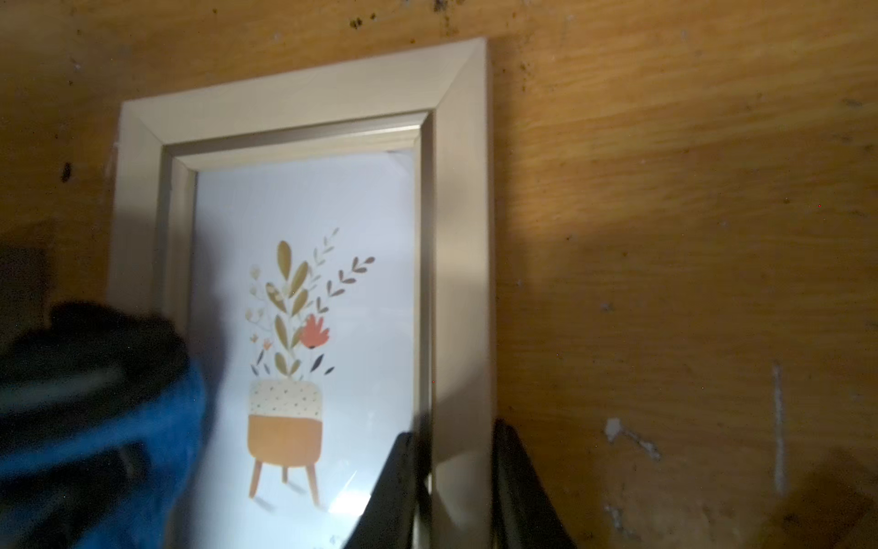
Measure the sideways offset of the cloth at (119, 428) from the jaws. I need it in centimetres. Roughly 8.7 centimetres left.
